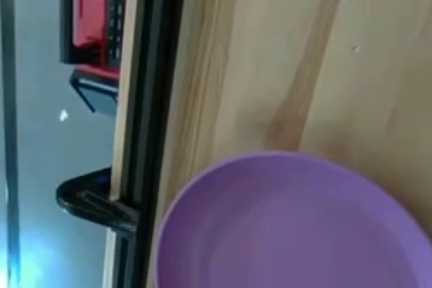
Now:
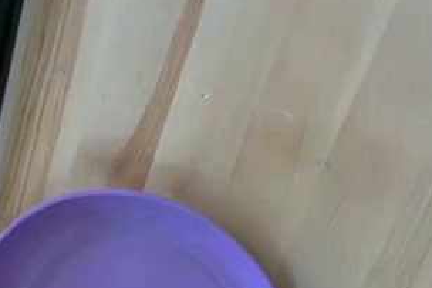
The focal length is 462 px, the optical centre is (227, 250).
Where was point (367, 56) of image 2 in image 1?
out of view
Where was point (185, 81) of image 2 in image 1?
[336, 36]
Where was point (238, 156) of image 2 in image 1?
[393, 107]
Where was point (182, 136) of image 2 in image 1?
[334, 93]
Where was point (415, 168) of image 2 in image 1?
out of view
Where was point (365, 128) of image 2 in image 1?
out of view
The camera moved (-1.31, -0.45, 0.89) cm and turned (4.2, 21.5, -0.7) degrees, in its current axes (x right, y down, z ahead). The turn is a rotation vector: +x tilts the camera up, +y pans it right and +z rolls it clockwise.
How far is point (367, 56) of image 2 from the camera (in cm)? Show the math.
In image 1: out of view, so can't triangulate
Depth ≈ 22.5 cm
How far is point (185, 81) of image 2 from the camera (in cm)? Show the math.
In image 1: (336, 36)
Lens distortion: small
Corrected for the turn = (336, 36) rotated by (-4.2, -21.5, 0.7) degrees = (162, 80)
Parallax in x = 162 − 185 = -23 px
Pixels from centre = 162 − 227 = -65 px
Depth = (focal length × move right − pixels from centre × move ahead) / parallax = (462 × (-1.31) − (-65) × 0.89) / (-23) = (-605.22 − (-57.85)) / (-23) = -547.37 / (-23) = 23.8 cm
